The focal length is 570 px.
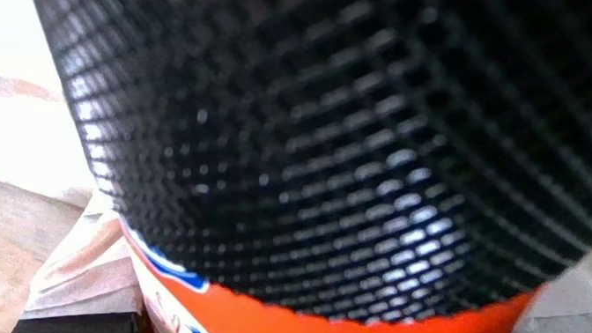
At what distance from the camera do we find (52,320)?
8.1 cm

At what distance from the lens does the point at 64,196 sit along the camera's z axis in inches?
8.07

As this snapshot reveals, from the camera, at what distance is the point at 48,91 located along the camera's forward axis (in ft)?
0.63

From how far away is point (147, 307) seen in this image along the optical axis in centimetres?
8.5

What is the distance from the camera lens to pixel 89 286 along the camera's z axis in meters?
0.09

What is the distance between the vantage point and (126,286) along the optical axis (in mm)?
88

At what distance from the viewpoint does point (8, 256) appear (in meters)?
0.18

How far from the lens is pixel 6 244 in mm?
188
